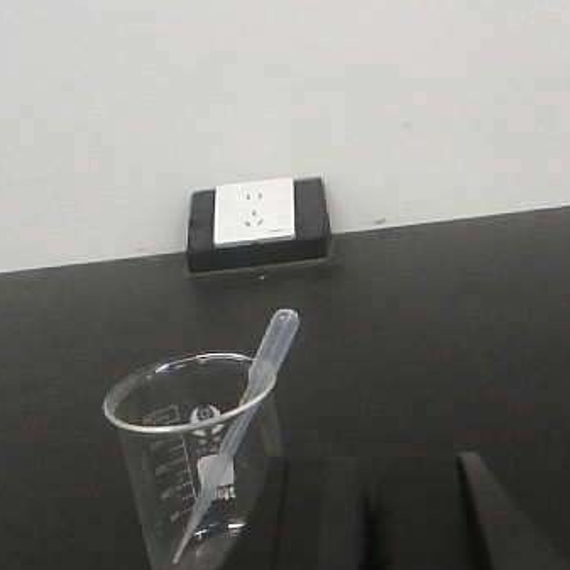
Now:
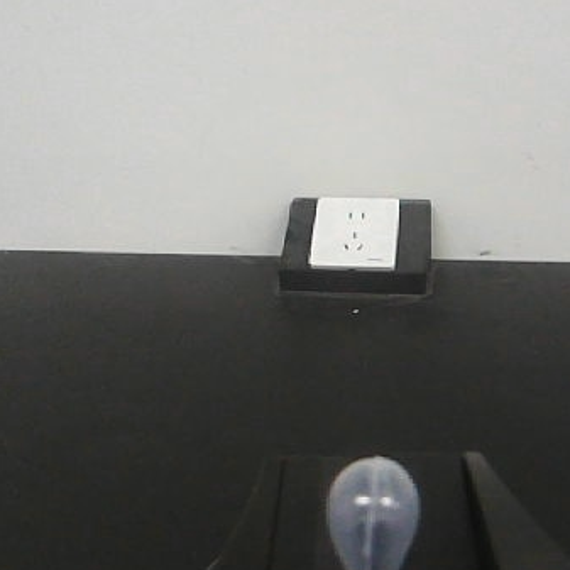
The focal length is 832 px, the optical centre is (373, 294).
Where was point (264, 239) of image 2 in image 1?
[169, 235]
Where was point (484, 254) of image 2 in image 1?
[379, 223]
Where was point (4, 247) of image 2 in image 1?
out of view
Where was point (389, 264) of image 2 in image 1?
[290, 233]
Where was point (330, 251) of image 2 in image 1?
[233, 229]
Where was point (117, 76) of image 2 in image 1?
[9, 95]
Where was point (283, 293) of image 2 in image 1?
[192, 275]
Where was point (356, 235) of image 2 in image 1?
[255, 213]
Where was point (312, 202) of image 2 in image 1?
[210, 192]
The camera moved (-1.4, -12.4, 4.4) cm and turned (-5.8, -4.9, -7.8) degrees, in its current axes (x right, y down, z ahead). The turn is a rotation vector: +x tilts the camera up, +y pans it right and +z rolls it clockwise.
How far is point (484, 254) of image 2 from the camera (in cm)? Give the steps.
In image 1: (379, 223)
Lens distortion: small
Without the rotation = (379, 223) rotated by (5.8, 4.9, 7.8) degrees = (466, 143)
Shift in y = 143 - 254 = -111 px
Pixels from centre = 143 - 294 = -151 px
Depth = (focal length * move down - pixels from centre * move ahead) / shift = (832 * (-12.4) - (-151) * 4.4) / (-111) = (-10316.8 - (-664.4)) / (-111) = -9652.4 / (-111) = 87.0 cm
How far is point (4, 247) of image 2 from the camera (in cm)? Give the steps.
In image 1: out of view, so can't triangulate
Depth by eye ~ 93.0 cm
